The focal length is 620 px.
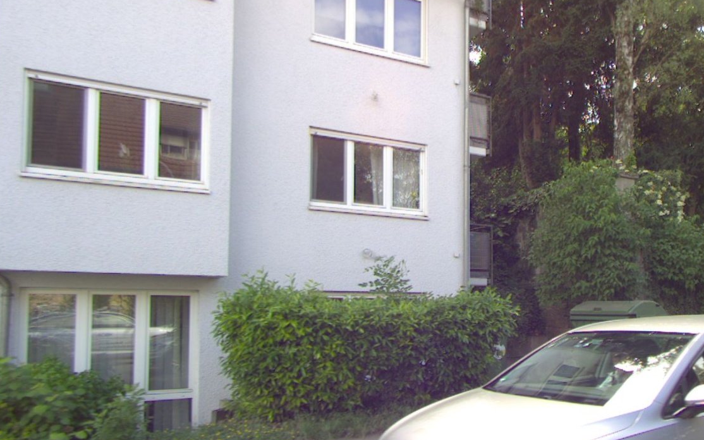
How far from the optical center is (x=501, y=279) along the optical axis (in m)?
14.3

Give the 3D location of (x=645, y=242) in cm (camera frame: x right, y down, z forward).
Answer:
(572, 40, 1164)

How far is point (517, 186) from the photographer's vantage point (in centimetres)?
1469

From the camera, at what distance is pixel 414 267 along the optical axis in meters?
10.8

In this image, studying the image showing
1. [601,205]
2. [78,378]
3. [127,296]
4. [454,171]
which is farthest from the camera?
[454,171]

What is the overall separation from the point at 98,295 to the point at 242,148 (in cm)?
288

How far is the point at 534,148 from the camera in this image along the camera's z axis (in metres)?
16.5

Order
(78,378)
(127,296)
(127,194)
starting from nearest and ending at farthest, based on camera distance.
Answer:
1. (78,378)
2. (127,194)
3. (127,296)

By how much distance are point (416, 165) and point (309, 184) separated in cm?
197

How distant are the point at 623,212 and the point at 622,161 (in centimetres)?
366

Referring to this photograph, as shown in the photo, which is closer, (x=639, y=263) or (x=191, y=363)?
(x=191, y=363)

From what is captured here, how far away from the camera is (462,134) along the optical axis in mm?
11324

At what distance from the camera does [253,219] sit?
9714mm

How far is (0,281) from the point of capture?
8174 mm

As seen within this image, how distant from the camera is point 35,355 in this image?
866cm

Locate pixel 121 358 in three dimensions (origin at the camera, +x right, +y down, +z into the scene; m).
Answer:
(-3.26, 1.91, 9.13)

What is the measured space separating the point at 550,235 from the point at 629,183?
5.57 feet

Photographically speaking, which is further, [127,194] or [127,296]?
[127,296]

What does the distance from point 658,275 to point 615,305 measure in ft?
9.28

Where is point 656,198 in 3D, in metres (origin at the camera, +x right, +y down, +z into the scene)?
(5.96, -0.41, 11.74)

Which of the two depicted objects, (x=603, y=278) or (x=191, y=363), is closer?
(x=191, y=363)

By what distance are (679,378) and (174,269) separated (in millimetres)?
6842

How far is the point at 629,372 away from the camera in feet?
15.3
